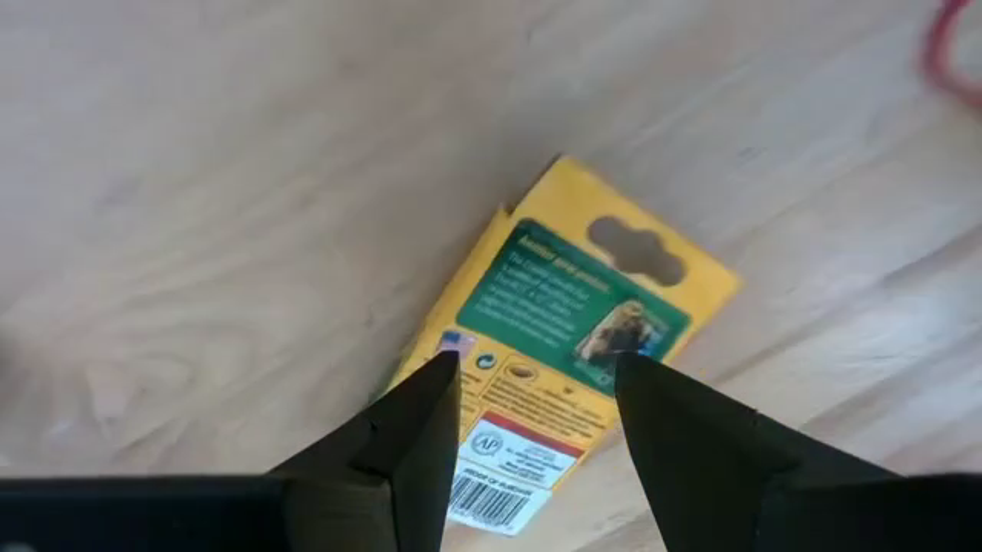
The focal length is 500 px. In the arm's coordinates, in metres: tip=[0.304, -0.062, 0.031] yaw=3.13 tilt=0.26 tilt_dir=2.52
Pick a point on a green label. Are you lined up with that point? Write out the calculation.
Green label: pixel (568, 292)
Where the gripper would land: (515, 312)
Error right in the image ≈ 0.014 m
Error up in the image ≈ 0.004 m
Image right, in the arm's axes = (cos(yaw), sin(yaw)) = (cos(3.13), sin(3.13)) = (-1.000, 0.012)
Image up, in the arm's axes = (-sin(yaw), cos(yaw)) = (-0.012, -1.000)
Move = error right × image right + error up × image up = 0.014 × (-1.000, 0.012) + 0.004 × (-0.012, -1.000) = (-0.014, -0.004) m
Target = tip + move = (0.304, -0.062) + (-0.014, -0.004) = (0.290, -0.066) m
Distance to move = √((-0.014)² + (-0.004)²) = 0.015 m
Lined up (within 0.02 m)? 0.015 < 0.02, so yes
